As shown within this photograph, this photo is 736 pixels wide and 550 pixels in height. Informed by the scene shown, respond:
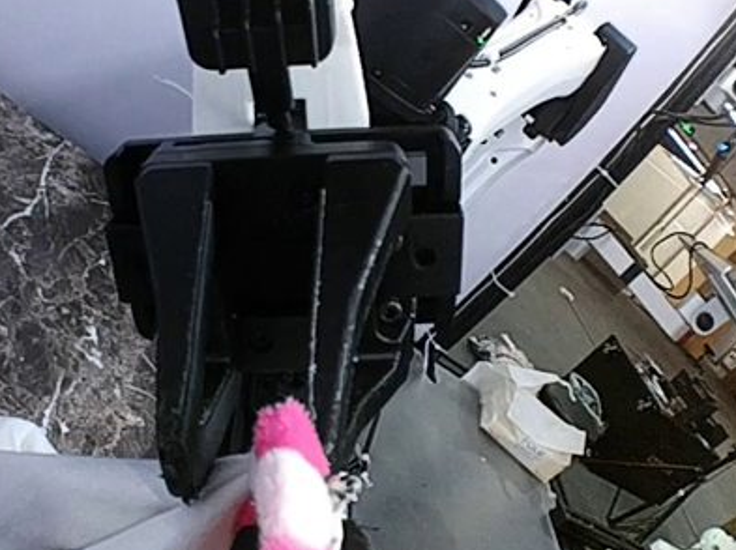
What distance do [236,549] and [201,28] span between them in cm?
11.8

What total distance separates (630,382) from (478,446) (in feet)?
10.320

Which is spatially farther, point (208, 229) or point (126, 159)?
point (126, 159)

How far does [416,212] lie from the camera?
190mm

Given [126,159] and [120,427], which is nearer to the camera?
[126,159]

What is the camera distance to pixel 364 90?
22.5 centimetres

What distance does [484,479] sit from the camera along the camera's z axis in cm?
78.8

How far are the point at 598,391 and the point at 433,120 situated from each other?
3.830 meters

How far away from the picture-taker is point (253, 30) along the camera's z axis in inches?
5.79

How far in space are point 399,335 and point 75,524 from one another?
0.096m

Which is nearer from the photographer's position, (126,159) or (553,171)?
(126,159)

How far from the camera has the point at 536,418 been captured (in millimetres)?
883

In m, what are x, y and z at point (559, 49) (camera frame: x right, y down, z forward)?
(0.131, -0.146, 0.399)

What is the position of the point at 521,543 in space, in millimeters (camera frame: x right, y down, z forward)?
(197, 332, 741)

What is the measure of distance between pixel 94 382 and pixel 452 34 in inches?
14.76

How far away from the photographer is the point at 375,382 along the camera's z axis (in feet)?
0.530

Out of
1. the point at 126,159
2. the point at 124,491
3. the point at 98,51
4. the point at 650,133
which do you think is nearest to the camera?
the point at 124,491

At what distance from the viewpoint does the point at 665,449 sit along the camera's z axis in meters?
3.356

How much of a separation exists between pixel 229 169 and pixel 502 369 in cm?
80.3

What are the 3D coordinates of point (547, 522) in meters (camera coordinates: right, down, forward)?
(0.255, 0.342, 0.830)

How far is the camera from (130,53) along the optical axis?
0.675 m

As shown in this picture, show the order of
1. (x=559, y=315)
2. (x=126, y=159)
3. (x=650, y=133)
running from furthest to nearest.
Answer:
(x=559, y=315), (x=650, y=133), (x=126, y=159)

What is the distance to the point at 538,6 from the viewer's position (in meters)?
0.422
